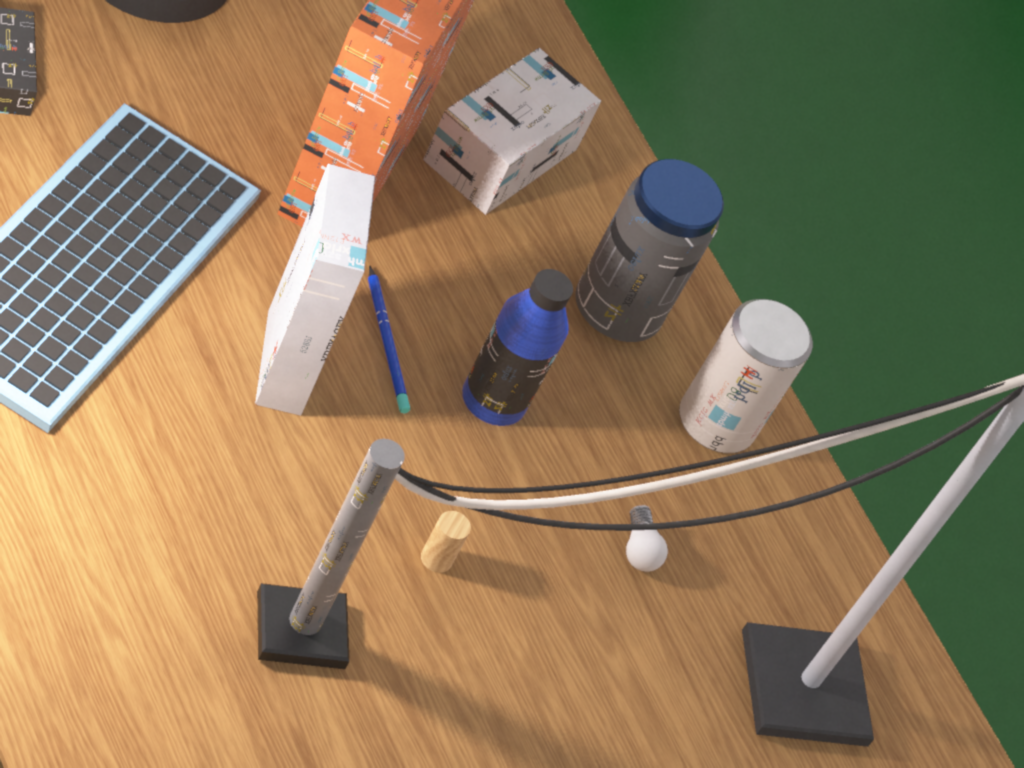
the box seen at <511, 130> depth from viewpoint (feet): 7.5
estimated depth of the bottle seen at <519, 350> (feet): 6.9
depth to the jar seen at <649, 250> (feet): 7.1
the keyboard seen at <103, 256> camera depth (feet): 7.0
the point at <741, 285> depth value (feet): 11.9
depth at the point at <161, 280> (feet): 7.0
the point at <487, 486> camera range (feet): 7.0
